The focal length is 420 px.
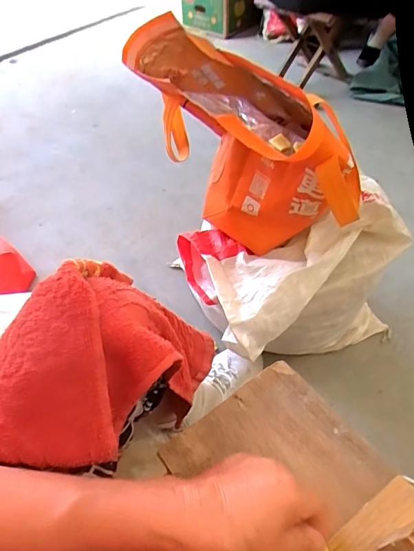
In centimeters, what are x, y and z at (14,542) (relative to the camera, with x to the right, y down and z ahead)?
(-11.8, 16.3, 25.5)

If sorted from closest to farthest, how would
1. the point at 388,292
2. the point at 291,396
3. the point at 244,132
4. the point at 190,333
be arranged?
the point at 291,396
the point at 244,132
the point at 190,333
the point at 388,292

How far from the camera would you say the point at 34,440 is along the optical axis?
0.998 feet

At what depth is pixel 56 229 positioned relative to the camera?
3.649ft

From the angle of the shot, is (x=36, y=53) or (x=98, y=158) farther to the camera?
(x=36, y=53)

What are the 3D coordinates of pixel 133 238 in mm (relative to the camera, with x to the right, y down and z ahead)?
(-186, -93, 1059)

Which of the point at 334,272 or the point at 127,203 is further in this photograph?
the point at 127,203

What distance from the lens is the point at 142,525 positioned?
26.1 cm

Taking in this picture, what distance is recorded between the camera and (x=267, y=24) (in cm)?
211.4

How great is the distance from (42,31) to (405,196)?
200.1 cm

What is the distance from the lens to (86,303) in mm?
320

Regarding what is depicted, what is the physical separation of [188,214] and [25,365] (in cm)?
82.3

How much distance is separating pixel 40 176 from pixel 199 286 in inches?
34.02

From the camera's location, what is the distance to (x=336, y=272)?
62.0cm

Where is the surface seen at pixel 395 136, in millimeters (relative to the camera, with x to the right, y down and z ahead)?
(643, -474, 1423)

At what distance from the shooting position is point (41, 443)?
0.305 m

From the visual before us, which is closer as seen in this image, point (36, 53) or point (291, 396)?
point (291, 396)

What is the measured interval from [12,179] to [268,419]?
1.133 metres

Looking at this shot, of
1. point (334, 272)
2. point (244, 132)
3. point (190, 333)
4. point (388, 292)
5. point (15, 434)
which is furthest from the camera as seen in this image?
point (388, 292)

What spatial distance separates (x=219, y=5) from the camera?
2.093 meters

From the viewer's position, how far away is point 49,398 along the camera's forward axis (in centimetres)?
30.8

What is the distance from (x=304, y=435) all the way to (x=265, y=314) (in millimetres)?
177

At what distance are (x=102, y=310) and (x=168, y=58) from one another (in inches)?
17.93
